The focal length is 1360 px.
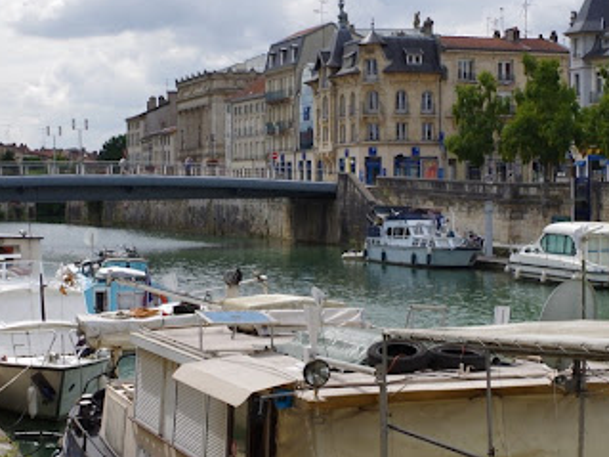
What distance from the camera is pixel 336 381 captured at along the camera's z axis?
10153mm

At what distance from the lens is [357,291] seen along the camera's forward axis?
52.1 meters

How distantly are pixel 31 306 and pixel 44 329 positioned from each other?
1.80 meters

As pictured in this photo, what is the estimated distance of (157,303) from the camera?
34.4 m

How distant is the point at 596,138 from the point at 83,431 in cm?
5417

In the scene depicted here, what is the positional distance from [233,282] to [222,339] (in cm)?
1054

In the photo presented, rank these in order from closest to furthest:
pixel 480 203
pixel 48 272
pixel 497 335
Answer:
pixel 497 335
pixel 48 272
pixel 480 203

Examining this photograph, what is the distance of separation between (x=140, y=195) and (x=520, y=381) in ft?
218

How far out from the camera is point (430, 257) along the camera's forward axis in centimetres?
6151

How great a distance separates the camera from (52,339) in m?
26.3

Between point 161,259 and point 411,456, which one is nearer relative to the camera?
point 411,456

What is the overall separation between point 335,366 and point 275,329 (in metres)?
4.74

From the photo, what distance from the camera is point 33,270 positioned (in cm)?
3114

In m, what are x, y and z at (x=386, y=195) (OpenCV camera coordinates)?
(4.78, -1.89, 79.32)

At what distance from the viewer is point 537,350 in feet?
24.3

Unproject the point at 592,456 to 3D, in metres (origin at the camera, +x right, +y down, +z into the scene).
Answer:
(2.25, 1.77, 10.57)

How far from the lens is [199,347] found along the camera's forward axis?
1220 cm

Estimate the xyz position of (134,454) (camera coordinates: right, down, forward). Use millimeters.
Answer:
(-1784, 2365, 14256)

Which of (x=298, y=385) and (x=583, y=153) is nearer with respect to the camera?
(x=298, y=385)

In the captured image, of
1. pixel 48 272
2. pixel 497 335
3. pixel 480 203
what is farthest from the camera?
pixel 480 203

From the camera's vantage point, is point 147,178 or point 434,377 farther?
point 147,178

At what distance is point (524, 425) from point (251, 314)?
5.18 m

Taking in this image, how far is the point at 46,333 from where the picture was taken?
1043 inches
